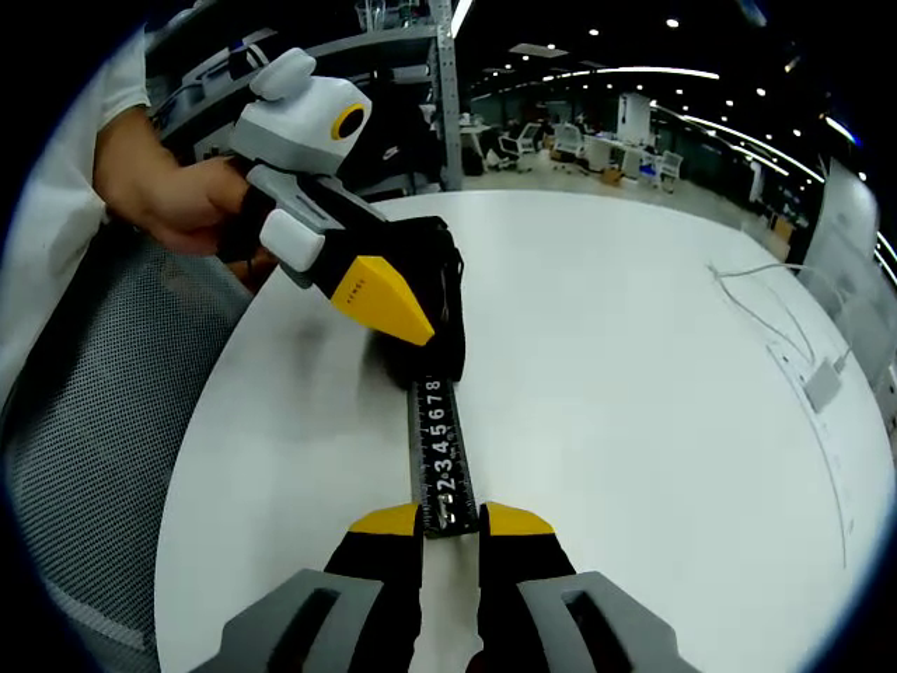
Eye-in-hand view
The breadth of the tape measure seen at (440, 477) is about 0.9in.
